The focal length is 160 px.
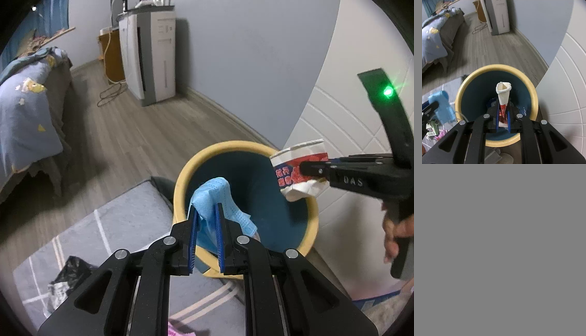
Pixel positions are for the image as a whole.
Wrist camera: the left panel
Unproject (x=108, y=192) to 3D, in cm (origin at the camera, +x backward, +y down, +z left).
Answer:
(-50.4, 8.2, 36.5)

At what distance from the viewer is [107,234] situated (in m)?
0.216

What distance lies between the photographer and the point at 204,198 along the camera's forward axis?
0.368 ft

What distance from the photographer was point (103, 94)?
0.966 meters

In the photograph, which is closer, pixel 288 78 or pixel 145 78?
pixel 288 78

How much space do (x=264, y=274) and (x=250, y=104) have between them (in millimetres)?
652

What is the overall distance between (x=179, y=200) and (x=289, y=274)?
19.7 cm

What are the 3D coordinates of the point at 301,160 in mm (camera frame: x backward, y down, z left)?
(-181, -14, -122)

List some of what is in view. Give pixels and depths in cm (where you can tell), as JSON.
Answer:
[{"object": "bed", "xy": [23, 109]}, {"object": "black wrapper", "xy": [69, 274]}, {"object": "blue face mask", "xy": [215, 199], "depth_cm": 11.8}, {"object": "grey rug", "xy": [109, 222], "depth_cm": 22.8}, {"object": "cup", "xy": [295, 164], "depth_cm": 18.9}, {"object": "white appliance", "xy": [147, 52], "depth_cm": 59.9}]

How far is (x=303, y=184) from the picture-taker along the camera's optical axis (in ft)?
0.560

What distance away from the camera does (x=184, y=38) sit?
0.650 meters

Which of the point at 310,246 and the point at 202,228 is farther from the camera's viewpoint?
the point at 310,246

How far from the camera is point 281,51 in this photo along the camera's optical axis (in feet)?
1.193

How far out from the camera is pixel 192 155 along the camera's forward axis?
643 millimetres

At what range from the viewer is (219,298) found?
6.87 inches

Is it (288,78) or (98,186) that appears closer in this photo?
(288,78)

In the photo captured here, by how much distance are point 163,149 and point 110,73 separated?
105.1 centimetres

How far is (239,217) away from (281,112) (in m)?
0.501
